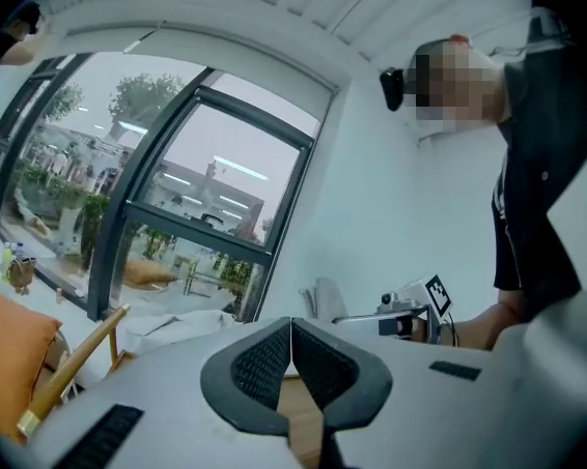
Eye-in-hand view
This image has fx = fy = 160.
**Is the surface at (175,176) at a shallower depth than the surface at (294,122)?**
Yes

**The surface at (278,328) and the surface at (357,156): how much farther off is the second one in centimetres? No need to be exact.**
Roughly 74 centimetres.

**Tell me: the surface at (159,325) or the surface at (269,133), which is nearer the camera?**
The surface at (159,325) sits closer.

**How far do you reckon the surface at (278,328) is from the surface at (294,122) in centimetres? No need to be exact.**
They're about 123 centimetres apart.

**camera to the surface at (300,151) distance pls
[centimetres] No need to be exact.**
100 centimetres from the camera.

